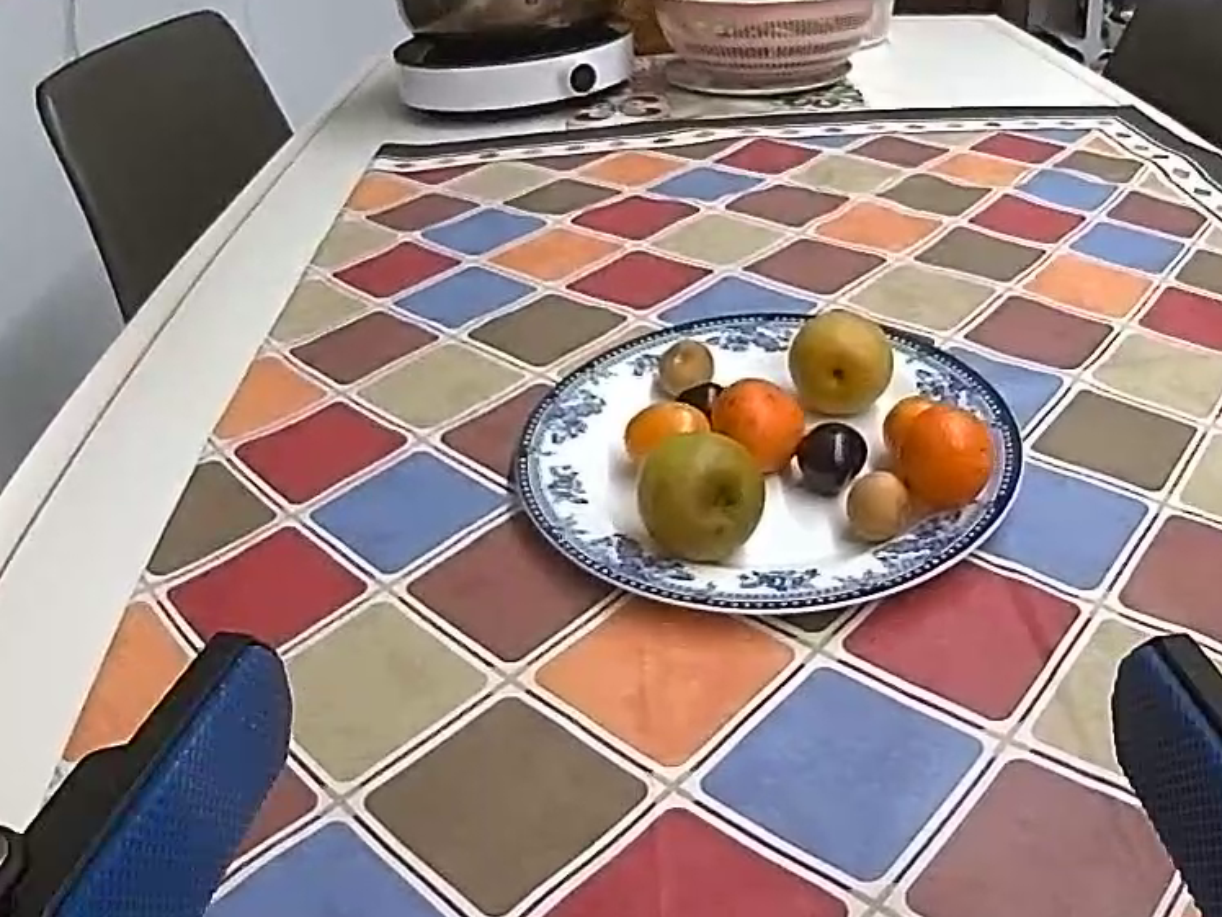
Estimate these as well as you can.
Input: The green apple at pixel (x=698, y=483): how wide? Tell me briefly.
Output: The true width of the green apple at pixel (x=698, y=483) is 4.7 centimeters.
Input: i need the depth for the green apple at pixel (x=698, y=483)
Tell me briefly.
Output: In this image, the depth of the green apple at pixel (x=698, y=483) is roughly 36.5 centimeters.
